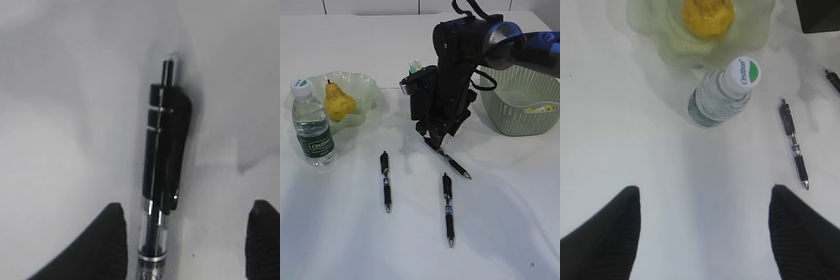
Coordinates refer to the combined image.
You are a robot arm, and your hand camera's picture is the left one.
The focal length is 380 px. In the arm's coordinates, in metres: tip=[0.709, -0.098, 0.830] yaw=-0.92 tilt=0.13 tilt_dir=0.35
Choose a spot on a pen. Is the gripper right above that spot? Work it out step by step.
Pen: at (159, 156)
Going straight down, the gripper lands at: (181, 183)
Gap right in the picture ≈ -0.007 m
Gap up in the picture ≈ 0.012 m
Picture right, in the arm's axes = (cos(yaw), sin(yaw)) = (cos(-0.92), sin(-0.92)) = (0.606, -0.796)
Picture up, in the arm's axes = (-sin(yaw), cos(yaw)) = (0.796, 0.606)
Move = gap right · picture right + gap up · picture up = -0.007 · (0.606, -0.796) + 0.012 · (0.796, 0.606) = (0.005, 0.013) m
Goal = tip + move = (0.709, -0.098) + (0.005, 0.013) = (0.714, -0.085) m
Length of the move = √(0.005² + 0.013²) = 0.014 m
Lined up (within 0.02 m)? 0.014 < 0.02, so yes
